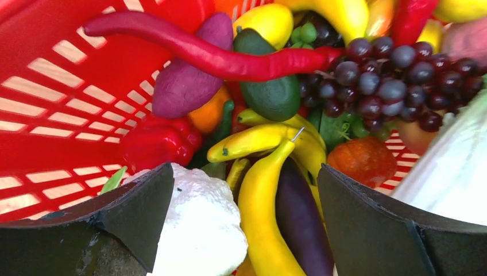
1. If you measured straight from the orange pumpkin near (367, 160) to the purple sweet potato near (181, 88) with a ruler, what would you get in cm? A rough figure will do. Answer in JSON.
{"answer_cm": 21}
